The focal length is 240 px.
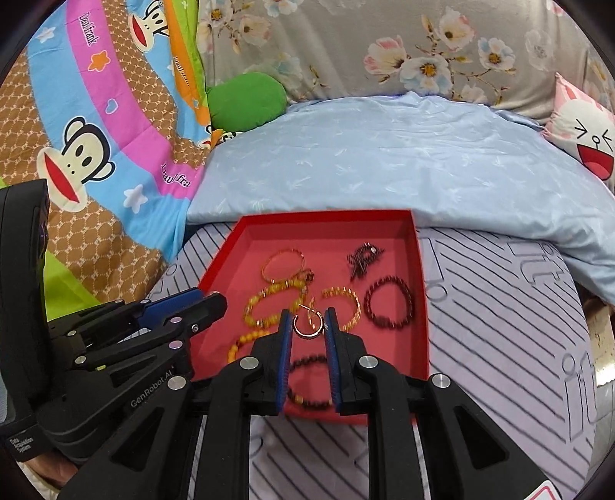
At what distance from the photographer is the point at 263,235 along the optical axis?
0.357m

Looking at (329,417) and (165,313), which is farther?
(329,417)

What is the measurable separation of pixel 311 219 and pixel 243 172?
0.841 feet

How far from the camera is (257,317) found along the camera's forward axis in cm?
26.6

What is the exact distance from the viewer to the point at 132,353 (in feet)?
0.258

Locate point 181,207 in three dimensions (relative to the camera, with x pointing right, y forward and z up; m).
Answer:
(-0.260, 0.430, 0.104)

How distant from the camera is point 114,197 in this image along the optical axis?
0.342m

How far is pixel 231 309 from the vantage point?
0.282 m

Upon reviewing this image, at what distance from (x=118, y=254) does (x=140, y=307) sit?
1.072ft

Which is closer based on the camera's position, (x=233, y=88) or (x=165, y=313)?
(x=165, y=313)

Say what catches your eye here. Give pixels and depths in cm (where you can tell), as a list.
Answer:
- monkey-print blanket (88,146)
- red tray (421,307): 19.4 cm

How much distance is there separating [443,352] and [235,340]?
0.721 feet

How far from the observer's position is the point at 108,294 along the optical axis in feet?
1.038

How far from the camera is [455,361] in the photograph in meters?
0.179

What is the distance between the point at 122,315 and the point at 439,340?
0.874 ft

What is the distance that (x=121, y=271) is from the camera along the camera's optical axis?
34.7 cm

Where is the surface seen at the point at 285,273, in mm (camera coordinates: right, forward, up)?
(-31, 307, -19)

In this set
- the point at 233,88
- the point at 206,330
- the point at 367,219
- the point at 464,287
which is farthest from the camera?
the point at 233,88
